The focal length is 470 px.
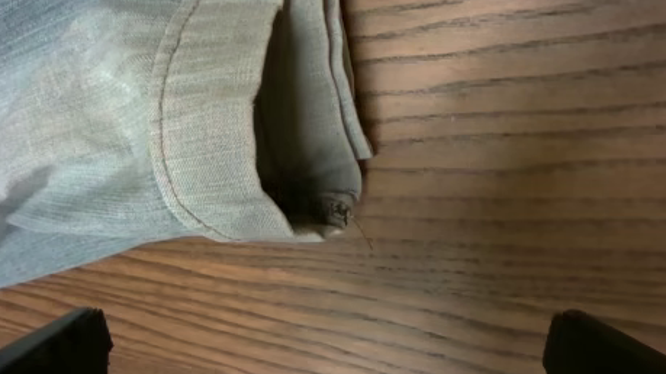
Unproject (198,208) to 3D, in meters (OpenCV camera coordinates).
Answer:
(-0.045, 0.007, 0.156)

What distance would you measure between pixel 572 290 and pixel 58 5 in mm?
234

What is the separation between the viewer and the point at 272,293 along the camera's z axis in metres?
0.203

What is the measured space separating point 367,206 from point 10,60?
17.7cm

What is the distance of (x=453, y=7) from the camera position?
0.155 m

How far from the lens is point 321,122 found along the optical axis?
0.569 feet

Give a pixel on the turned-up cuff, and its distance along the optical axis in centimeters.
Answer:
(301, 121), 17.5 centimeters

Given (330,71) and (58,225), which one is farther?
(58,225)

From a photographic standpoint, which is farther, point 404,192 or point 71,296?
point 71,296

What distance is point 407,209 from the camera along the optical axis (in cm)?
17.6

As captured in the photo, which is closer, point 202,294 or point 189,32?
point 189,32

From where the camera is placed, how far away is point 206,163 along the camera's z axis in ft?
0.494

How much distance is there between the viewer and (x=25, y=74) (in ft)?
0.675

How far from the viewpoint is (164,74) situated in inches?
6.15

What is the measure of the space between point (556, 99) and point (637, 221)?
47 millimetres

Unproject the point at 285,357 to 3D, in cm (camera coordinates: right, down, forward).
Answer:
(-2.1, 7.4, 20.8)

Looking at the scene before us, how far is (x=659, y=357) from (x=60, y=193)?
0.700 feet

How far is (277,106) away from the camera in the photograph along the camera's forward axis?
175 millimetres
